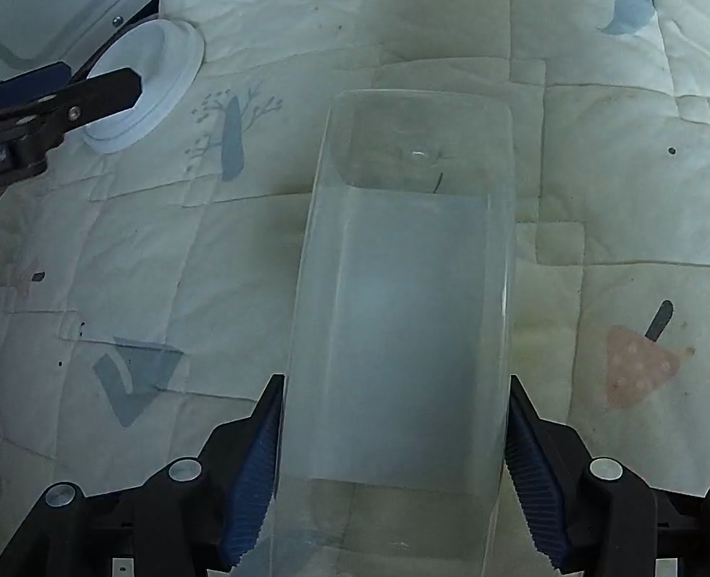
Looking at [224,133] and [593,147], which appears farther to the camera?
[224,133]

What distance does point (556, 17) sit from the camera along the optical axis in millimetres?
164

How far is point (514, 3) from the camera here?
175 mm

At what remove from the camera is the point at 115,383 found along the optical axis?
0.18 metres

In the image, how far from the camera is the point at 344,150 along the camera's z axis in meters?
0.12

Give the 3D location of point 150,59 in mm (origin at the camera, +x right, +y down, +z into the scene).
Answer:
(-121, -130, 214)

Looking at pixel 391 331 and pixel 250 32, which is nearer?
pixel 391 331

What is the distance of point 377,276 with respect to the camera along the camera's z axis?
0.11 meters

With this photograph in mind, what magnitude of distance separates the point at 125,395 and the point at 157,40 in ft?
0.65

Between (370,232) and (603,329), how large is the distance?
0.273 ft

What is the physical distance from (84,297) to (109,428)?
7.0 cm

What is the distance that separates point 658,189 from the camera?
5.27 inches

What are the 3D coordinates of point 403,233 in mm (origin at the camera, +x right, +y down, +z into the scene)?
(12, -14, 109)

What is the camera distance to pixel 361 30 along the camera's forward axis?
196mm

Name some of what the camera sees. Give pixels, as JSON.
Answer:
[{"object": "clear plastic bottle", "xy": [400, 346]}]

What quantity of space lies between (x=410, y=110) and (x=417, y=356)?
7.0cm

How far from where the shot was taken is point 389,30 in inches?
7.51

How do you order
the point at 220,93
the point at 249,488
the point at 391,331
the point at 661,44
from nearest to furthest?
the point at 249,488 → the point at 391,331 → the point at 661,44 → the point at 220,93
